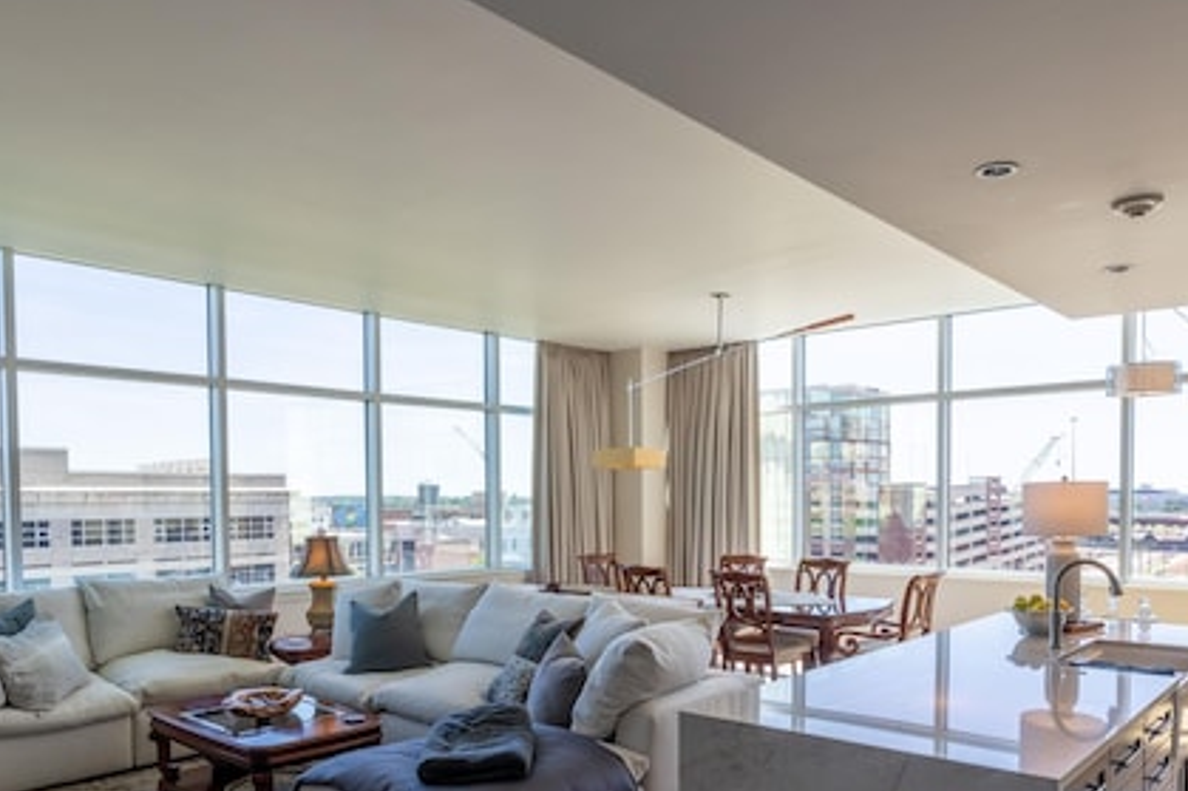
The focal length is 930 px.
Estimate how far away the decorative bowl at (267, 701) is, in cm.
418.8
